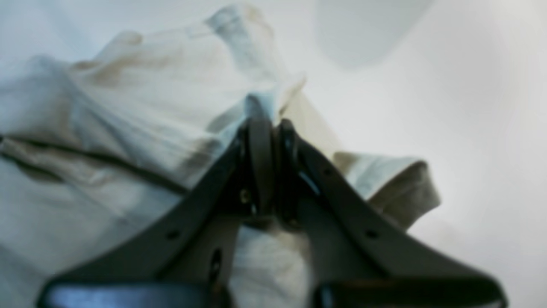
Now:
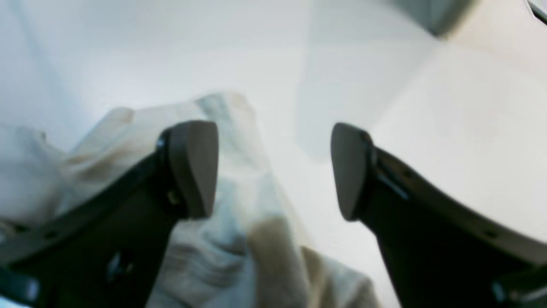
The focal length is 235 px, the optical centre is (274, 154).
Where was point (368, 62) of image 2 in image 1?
out of view
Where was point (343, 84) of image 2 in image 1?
out of view
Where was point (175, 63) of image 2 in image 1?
out of view
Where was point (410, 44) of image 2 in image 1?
out of view
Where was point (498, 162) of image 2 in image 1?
out of view
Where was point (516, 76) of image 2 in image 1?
out of view
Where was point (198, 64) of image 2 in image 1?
out of view
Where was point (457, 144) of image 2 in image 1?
[518, 52]
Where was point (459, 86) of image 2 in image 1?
out of view
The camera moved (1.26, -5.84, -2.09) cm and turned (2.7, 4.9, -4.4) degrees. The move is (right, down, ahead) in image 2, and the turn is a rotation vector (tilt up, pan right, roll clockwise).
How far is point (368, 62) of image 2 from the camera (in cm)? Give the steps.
Match in image 1: out of view, so can't triangulate
Depth ~ 29.9 cm
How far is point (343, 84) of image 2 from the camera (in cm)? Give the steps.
Match in image 1: out of view, so can't triangulate
Depth ~ 28.0 cm
